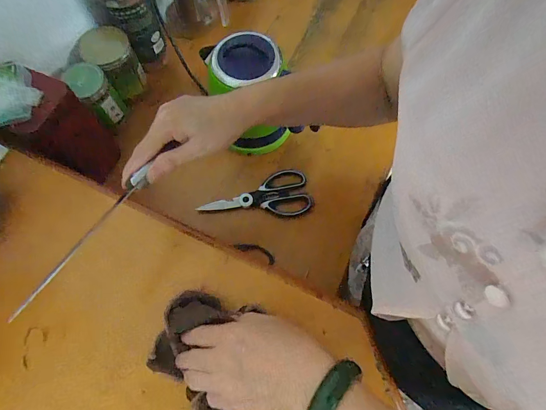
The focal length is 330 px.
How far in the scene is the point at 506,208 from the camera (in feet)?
0.587

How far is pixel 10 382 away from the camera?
13.53 inches

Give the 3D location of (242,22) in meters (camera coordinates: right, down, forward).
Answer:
(-0.070, -0.409, 0.727)

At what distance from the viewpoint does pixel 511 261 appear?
0.174 metres

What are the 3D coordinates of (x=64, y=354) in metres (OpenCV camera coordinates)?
(-0.230, 0.164, 0.359)

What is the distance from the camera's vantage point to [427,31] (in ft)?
0.743

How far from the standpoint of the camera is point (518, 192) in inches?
6.90

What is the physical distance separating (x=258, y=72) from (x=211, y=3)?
291 mm

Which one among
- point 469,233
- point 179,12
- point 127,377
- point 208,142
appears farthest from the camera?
point 179,12

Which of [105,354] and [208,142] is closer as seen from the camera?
[208,142]

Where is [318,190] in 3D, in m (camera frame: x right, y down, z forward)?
(0.081, -0.027, 0.601)

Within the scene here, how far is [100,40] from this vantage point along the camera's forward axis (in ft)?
1.847

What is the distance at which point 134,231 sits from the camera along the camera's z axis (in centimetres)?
38.8

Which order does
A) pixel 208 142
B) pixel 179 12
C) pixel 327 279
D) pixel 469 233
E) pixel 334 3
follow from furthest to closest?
pixel 334 3
pixel 179 12
pixel 327 279
pixel 208 142
pixel 469 233

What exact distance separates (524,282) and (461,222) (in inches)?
1.62

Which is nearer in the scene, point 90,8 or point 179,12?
point 90,8

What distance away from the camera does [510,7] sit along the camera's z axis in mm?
180

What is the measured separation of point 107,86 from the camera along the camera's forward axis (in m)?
0.560

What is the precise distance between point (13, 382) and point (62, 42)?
57.7 cm

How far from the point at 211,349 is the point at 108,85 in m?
0.490

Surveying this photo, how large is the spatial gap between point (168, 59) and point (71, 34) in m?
0.176

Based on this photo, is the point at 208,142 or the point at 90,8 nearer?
the point at 208,142

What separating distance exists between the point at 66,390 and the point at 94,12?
22.52 inches
